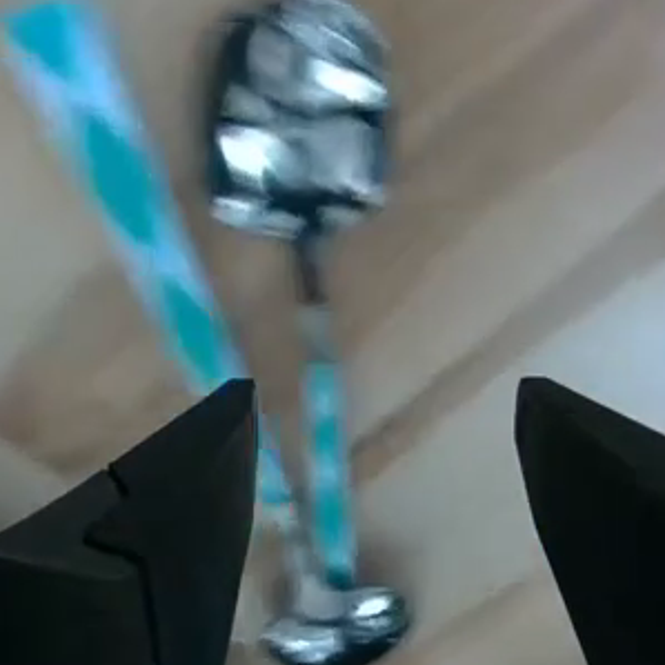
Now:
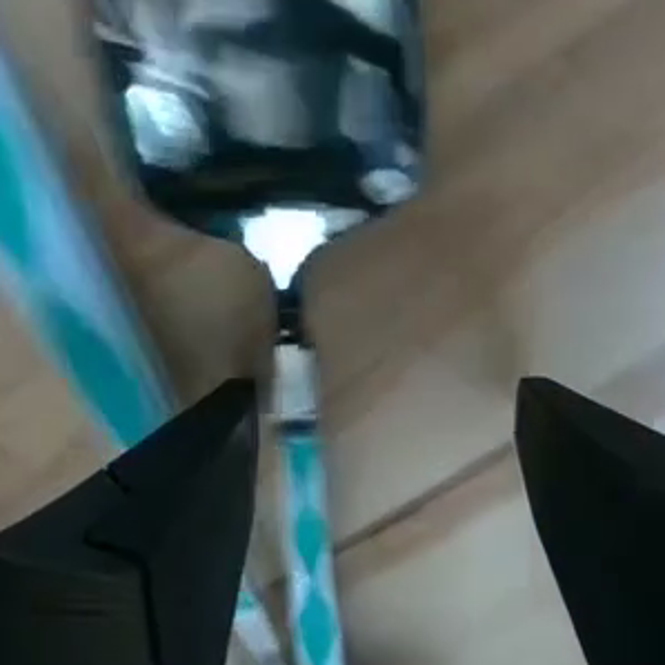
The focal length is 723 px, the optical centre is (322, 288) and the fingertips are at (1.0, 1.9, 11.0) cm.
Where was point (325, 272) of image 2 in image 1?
[335, 250]
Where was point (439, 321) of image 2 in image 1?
[407, 279]
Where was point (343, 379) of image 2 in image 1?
[349, 323]
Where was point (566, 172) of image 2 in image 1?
[472, 181]
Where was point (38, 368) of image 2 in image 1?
[142, 333]
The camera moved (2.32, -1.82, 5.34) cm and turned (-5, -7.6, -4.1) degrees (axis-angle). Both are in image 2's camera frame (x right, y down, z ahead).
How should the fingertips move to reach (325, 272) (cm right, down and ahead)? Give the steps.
In image 1: (335, 250)
Lens distortion: small
With the camera's turn undone = (335, 250) rotated by (5, 7.6, 4.1) degrees = (437, 190)
Disparity in x = 437 - 325 = 112 px
Pixels from centre = 437 - 322 = 115 px
Depth = (focal length * move right - pixels from centre * move ahead) / disparity = (723 * 2.32 - 115 * 5.34) / 112 = (1677.36 - 614.1) / 112 = 1063.26 / 112 = 9.5 cm
Right of the camera = (x - centre x) * depth / focal length = (325 - 322) * 9.5 / 723 = 0.0 cm
Down from the camera = (y - centre y) * depth / focal length = (272 - 288) * 9.5 / 723 = -0.2 cm
From the fingertips = (right, down, depth) - fingertips = (0.0, -0.2, 9.5) - (1.0, 1.9, 11.0) = (-1.0, -2.1, -1.5) cm
Between the fingers? no
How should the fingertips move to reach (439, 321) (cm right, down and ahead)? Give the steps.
In image 1: (407, 279)
Lens distortion: small
With the camera's turn undone = (407, 279) rotated by (5, 7.6, 4.1) degrees = (510, 224)
Disparity in y = 224 - 321 = -97 px
Pixels from centre = 224 - 288 = -64 px
Depth = (focal length * move down - pixels from centre * move ahead) / disparity = (723 * (-1.82) - (-64) * 5.34) / (-97) = (-1315.86 - (-341.76)) / (-97) = -974.1 / (-97) = 10.0 cm
Right of the camera = (x - centre x) * depth / focal length = (439 - 322) * 10.0 / 723 = 1.6 cm
Down from the camera = (y - centre y) * depth / focal length = (321 - 288) * 10.0 / 723 = 0.5 cm
From the fingertips = (right, down, depth) - fingertips = (1.6, 0.5, 10.0) - (1.0, 1.9, 11.0) = (0.6, -1.4, -1.0) cm
Between the fingers? maybe
